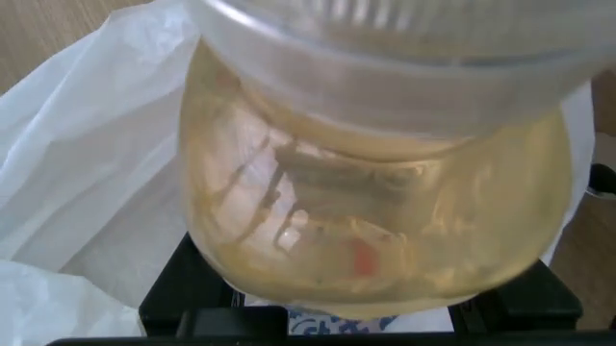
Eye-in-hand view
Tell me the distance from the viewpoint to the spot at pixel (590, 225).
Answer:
Around 240 mm
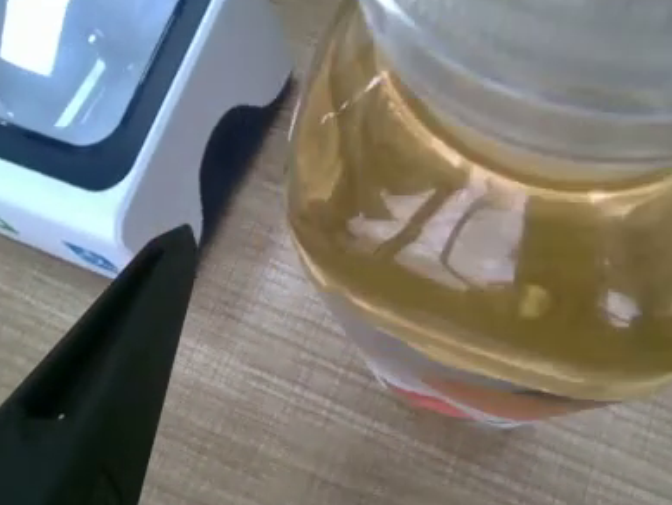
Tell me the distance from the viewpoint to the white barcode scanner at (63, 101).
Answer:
Around 183 mm
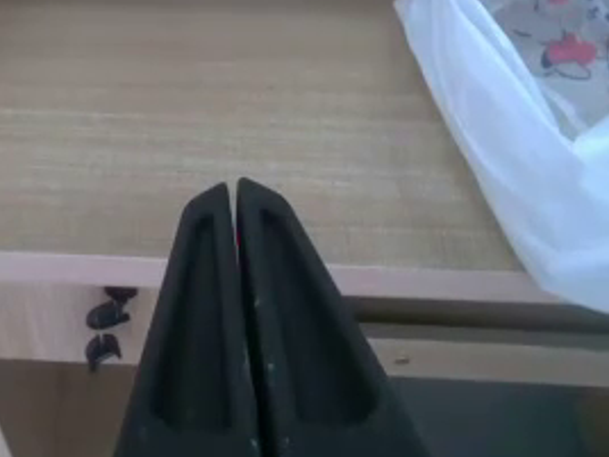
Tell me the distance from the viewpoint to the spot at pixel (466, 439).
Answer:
Around 1191 mm
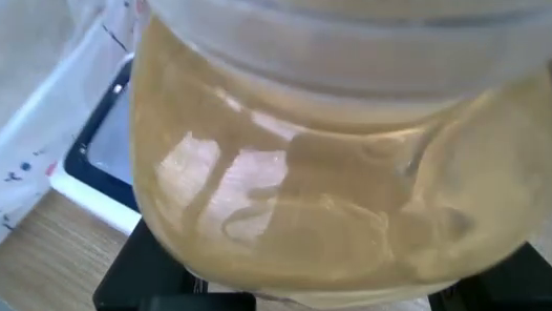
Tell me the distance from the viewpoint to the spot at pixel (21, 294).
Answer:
Around 248 mm
